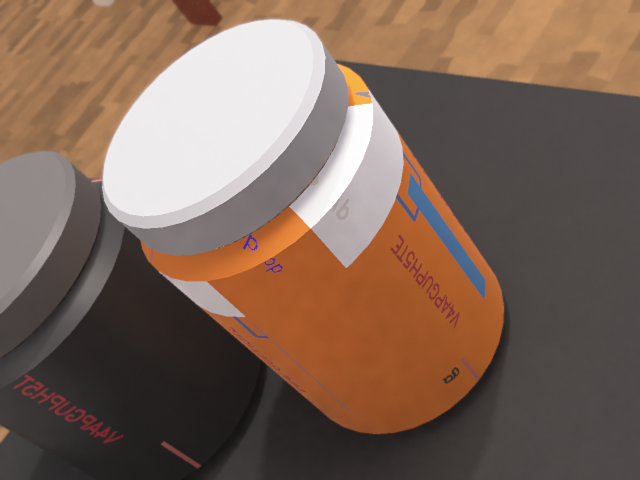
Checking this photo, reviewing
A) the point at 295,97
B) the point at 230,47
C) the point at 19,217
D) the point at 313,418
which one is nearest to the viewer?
the point at 295,97

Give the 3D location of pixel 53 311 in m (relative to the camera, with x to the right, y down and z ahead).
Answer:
(-0.074, 0.020, 0.233)

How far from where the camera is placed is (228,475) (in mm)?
281

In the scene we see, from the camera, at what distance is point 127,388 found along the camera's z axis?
0.252 m

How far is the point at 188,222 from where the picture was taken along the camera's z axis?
183 mm

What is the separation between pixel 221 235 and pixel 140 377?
0.280 ft

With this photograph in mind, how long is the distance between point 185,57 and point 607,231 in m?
0.138

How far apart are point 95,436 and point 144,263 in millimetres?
56

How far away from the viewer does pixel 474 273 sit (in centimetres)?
23.9

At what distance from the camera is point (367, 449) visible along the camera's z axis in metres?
0.259

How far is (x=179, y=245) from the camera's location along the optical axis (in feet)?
0.628

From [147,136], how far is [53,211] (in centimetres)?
4.6

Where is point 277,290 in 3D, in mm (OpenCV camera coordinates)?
(-10, 12, 197)

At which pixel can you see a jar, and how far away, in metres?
(306, 227), 0.188 metres

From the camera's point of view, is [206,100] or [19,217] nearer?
[206,100]

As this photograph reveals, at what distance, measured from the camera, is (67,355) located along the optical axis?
9.30 inches

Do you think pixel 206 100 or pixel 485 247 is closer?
pixel 206 100

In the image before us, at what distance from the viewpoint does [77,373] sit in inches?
9.47
